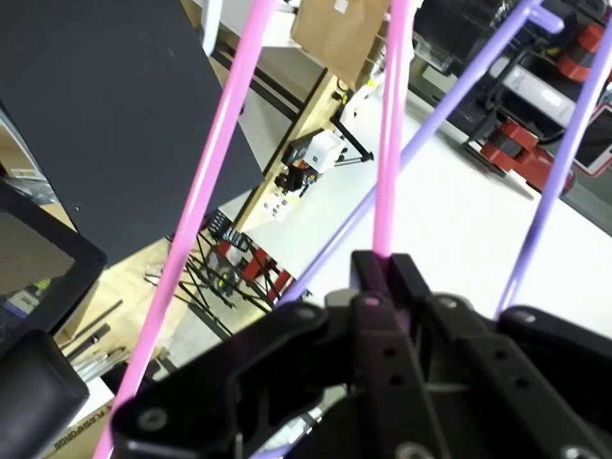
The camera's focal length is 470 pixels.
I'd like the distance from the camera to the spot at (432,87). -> 285.0 cm.
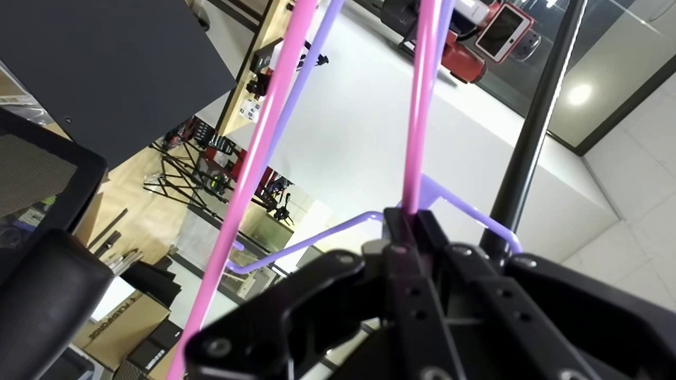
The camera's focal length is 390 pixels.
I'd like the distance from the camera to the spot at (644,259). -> 180.2 cm.
